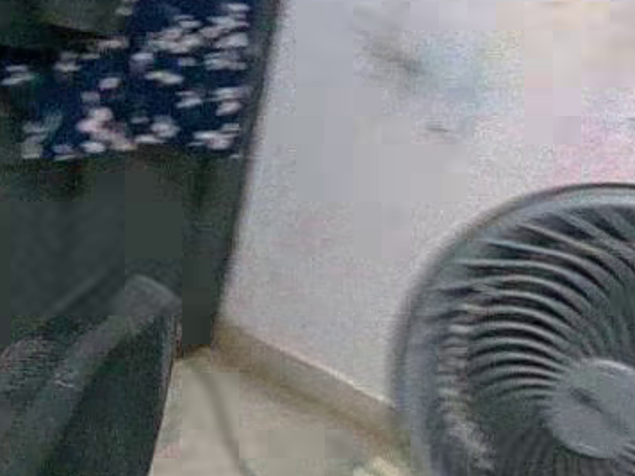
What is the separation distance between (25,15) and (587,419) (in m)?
0.735

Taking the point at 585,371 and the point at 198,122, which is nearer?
the point at 585,371

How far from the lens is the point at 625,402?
422 mm

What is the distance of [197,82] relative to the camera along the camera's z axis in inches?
43.25

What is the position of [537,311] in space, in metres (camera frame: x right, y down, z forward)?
(0.136, 0.045, 0.440)

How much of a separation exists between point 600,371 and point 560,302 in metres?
0.048

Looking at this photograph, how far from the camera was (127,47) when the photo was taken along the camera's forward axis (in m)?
0.976

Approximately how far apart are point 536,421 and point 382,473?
895mm

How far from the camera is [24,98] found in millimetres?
904

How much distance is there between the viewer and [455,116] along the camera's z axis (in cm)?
122.2

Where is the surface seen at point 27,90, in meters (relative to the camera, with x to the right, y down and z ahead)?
(-0.347, -0.177, 0.902)

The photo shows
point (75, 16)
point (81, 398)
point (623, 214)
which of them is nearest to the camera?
point (81, 398)

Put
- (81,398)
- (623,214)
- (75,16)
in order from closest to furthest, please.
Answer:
(81,398) < (623,214) < (75,16)

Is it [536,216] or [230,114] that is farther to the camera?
[230,114]

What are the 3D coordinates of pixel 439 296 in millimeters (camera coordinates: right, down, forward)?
(78, 37, 456)

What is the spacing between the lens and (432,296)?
45.7cm

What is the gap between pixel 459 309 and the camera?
45.4 cm

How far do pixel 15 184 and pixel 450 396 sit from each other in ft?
2.345

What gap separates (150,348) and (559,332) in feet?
1.288

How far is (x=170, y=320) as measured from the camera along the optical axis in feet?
0.311

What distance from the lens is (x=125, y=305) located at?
0.085 metres

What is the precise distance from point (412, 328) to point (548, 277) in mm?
91
